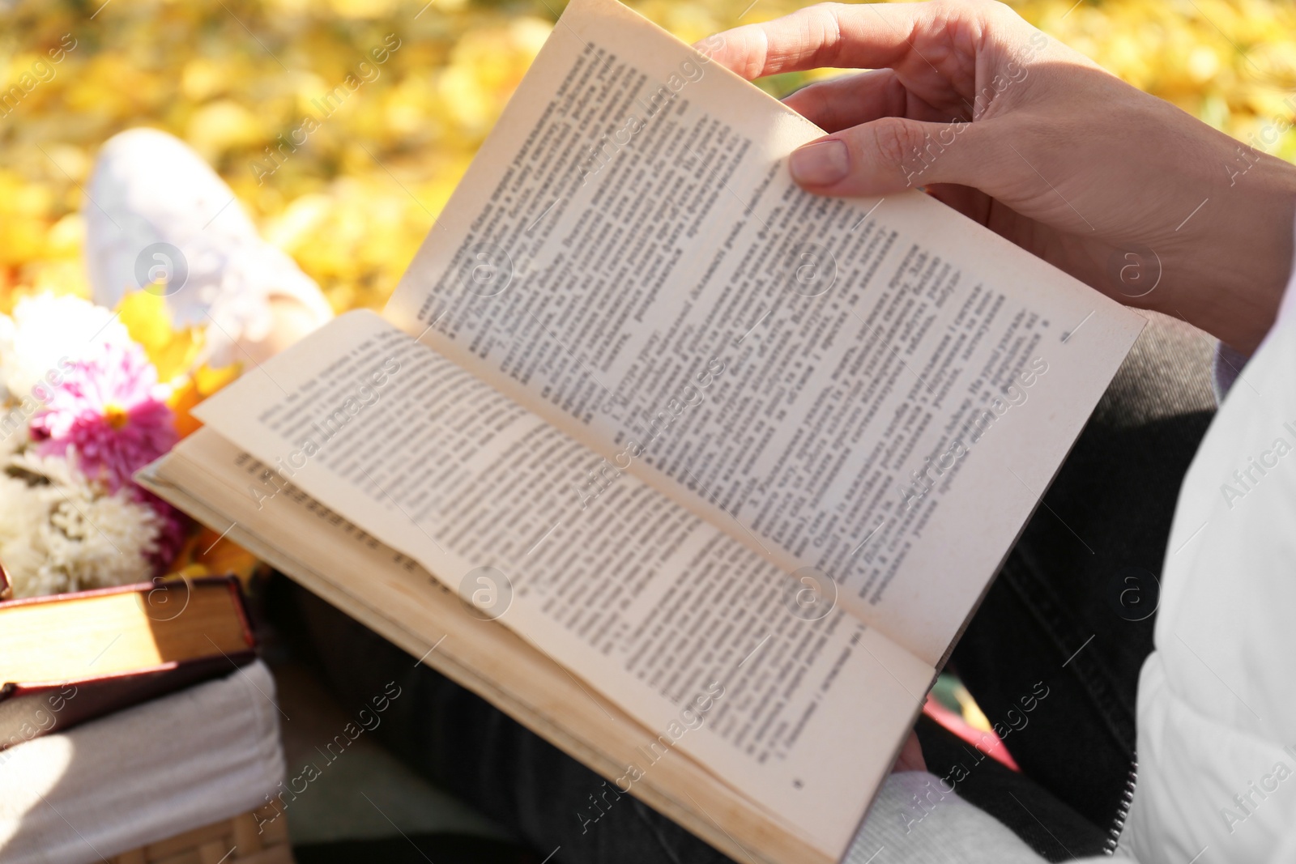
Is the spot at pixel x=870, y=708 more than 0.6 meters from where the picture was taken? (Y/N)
N
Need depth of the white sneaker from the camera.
Depth: 0.491 meters.
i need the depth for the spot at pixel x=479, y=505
The depth is 0.351 meters.
